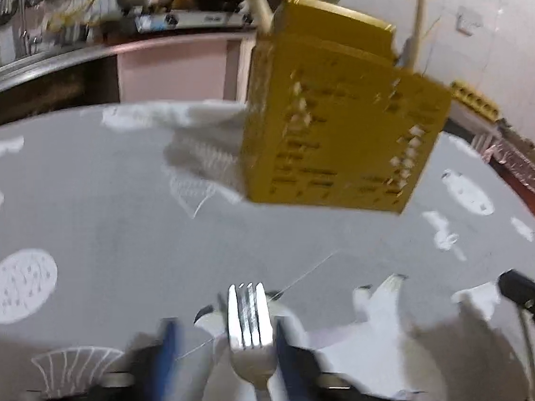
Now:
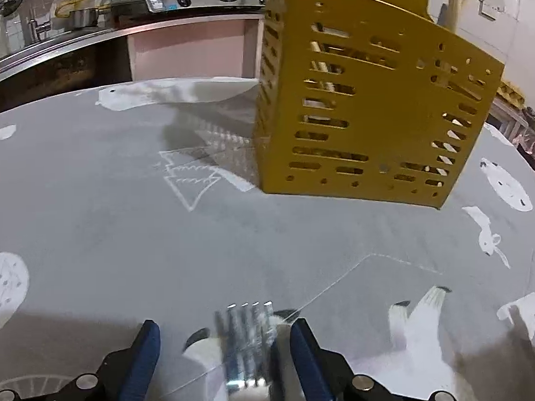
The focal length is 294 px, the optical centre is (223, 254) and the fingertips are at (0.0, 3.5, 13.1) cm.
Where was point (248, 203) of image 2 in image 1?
[238, 211]
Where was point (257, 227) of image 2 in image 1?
[246, 231]
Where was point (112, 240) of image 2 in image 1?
[128, 241]
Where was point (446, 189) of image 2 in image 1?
[404, 197]
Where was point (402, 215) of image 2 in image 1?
[366, 220]
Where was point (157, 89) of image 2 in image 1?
[155, 112]
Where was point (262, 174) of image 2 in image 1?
[250, 187]
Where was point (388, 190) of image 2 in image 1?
[353, 199]
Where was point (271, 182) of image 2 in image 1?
[257, 194]
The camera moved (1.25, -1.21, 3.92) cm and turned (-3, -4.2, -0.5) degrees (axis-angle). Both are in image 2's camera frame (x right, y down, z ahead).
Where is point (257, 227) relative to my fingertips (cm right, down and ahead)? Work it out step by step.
Same point in image 1: (246, 231)
Lens distortion: small
With the camera's turn undone = (246, 231) rotated by (3, 4.2, 0.5) degrees = (268, 215)
Parallax in y = 215 - 227 = -12 px
Pixels from centre = 215 - 254 = -39 px
Depth = (focal length * move down - pixels from centre * move ahead) / parallax = (294 * (-1.21) - (-39) * 3.92) / (-12) = (-355.74 - (-152.88)) / (-12) = -202.86 / (-12) = 16.9 cm
Right of the camera = (x - centre x) * depth / focal length = (257 - 223) * 16.9 / 294 = 2.0 cm
Down from the camera = (y - centre y) * depth / focal length = (227 - 254) * 16.9 / 294 = -1.6 cm
From the fingertips = (right, down, depth) - fingertips = (2.0, -1.6, 16.9) - (0.0, 3.5, 13.1) = (2.0, -5.1, 3.8) cm
Would closing now pinch that exact spot? no
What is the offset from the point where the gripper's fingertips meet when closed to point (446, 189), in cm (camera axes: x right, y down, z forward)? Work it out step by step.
Same point in image 1: (404, 197)
Lens distortion: too large to triangulate
Estimated depth ≈ 17.2 cm
Right of the camera ≈ 17.0 cm
Down from the camera ≈ -5.0 cm
From the fingertips = (right, down, depth) - fingertips = (17.0, -5.0, 17.2) - (0.0, 3.5, 13.1) = (17.0, -8.5, 4.1) cm
Would closing now pinch that exact spot? no
